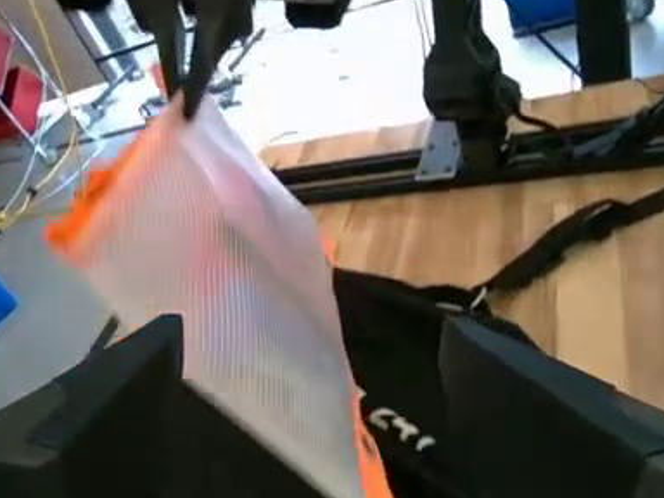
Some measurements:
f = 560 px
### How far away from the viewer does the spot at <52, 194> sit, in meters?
3.17 m

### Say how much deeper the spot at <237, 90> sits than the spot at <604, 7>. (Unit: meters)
2.20 m

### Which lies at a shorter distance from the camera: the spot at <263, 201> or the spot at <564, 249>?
the spot at <263, 201>

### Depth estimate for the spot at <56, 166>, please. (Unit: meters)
3.40 m

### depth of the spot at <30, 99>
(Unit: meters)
3.39 m

